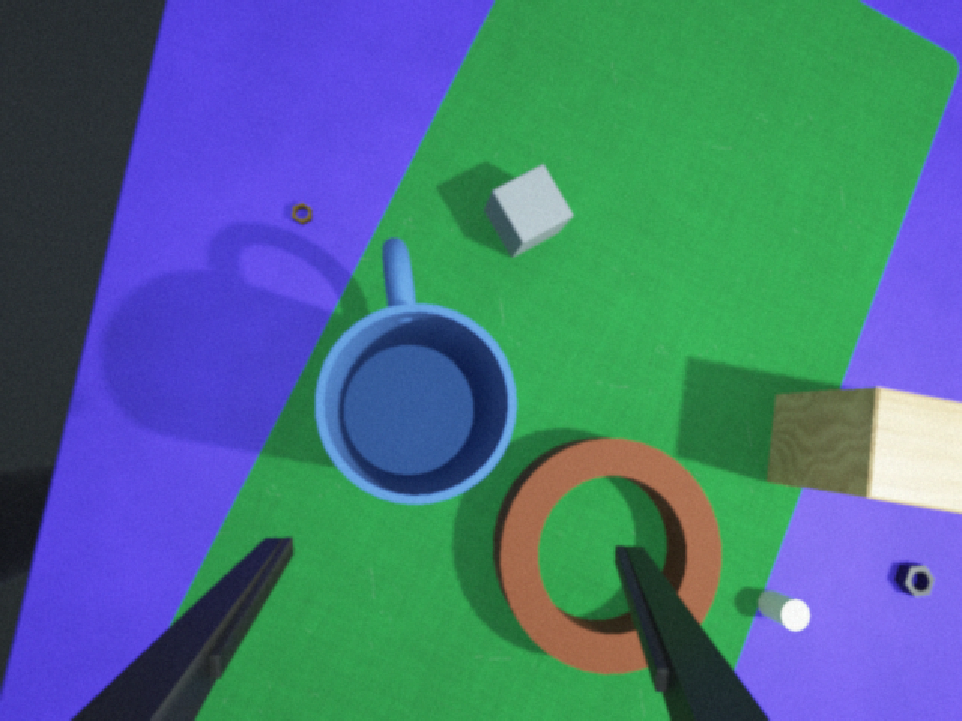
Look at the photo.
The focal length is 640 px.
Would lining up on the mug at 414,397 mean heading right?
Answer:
Nope
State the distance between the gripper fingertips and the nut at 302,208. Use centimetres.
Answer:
About 23.1 cm
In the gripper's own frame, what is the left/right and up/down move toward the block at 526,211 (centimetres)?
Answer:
Right 2.4 cm, then up 7.7 cm
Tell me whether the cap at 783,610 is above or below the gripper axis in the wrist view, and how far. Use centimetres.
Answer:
Down 12.0 cm
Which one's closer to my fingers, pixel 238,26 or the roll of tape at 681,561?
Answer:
The roll of tape at 681,561
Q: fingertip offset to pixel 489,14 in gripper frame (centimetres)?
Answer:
Right 0.4 cm, then up 18.4 cm, then forward 25.5 cm
